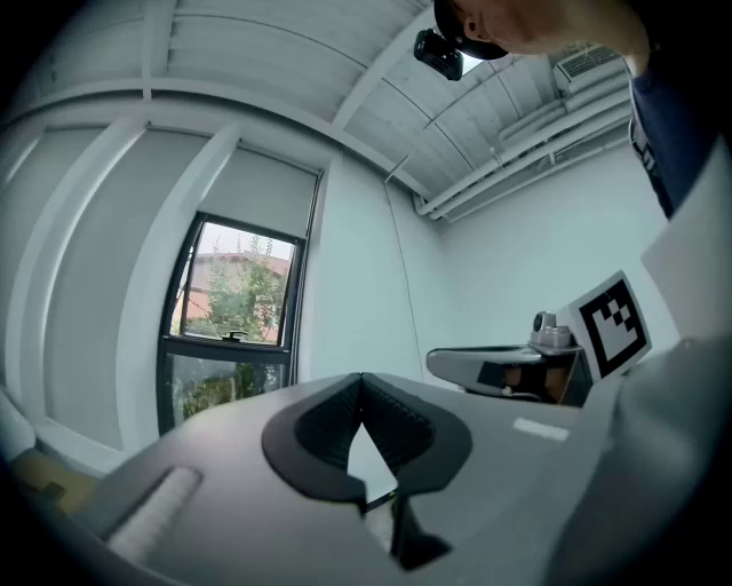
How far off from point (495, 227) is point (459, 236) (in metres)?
0.422

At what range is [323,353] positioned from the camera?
0.793 m

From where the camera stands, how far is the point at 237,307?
38.65 inches

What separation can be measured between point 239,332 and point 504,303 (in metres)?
2.144

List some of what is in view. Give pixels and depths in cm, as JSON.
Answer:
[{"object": "covering", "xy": [269, 192], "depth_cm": 104.8}]

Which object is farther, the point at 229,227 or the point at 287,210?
the point at 287,210

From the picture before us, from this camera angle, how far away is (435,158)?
1.418 metres

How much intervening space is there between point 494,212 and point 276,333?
2.325 meters

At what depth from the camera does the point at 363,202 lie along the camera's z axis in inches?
50.50

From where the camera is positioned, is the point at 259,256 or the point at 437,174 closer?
the point at 259,256

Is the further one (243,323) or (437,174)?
(437,174)

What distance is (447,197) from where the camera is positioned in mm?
1523

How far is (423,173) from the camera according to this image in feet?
5.246

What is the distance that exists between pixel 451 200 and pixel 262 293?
199.2 cm

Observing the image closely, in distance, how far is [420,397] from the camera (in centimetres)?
6.9

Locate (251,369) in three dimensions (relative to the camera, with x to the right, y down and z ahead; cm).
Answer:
(-72.1, 52.2, 96.5)

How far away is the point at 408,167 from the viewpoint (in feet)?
5.044

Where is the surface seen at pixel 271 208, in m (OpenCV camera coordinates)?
(-0.606, -0.550, 1.036)
